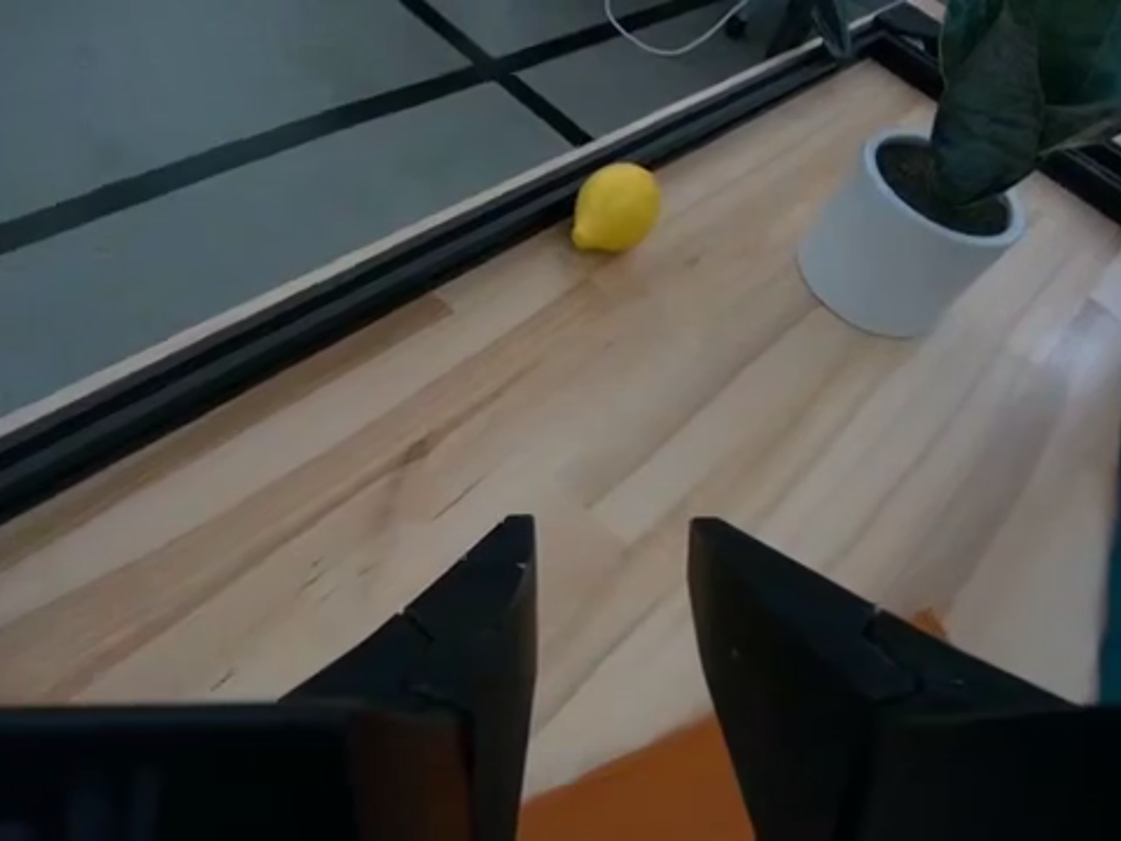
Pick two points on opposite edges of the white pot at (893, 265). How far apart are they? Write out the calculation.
Actual size ≈ 8.7 cm
Edge pixels: (838, 193), (972, 284)
Size in pixels = √((972 − 838)² + (284 − 193)²) = 162 px
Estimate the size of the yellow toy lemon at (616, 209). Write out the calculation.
Actual size ≈ 4.5 cm
Edge pixels: (616, 164), (616, 251)
Size in pixels = 251 − 164 = 87 px
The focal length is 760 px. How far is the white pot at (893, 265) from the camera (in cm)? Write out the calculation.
Distance = focal length × actual size ÷ size in pixels = 760 × 8.7 ÷ 162 = 40.8 cm
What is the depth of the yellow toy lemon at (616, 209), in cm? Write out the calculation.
Distance = focal length × actual size ÷ size in pixels = 760 × 4.5 ÷ 87 = 39.3 cm
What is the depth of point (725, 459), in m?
0.36
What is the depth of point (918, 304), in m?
0.42
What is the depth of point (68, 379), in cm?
121.4
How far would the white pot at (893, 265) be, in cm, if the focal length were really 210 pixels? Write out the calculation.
Distance = focal length × actual size ÷ size in pixels = 210 × 8.7 ÷ 162 = 11.3 cm
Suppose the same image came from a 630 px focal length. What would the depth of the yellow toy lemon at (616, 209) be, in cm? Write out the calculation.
Distance = focal length × actual size ÷ size in pixels = 630 × 4.5 ÷ 87 = 32.6 cm
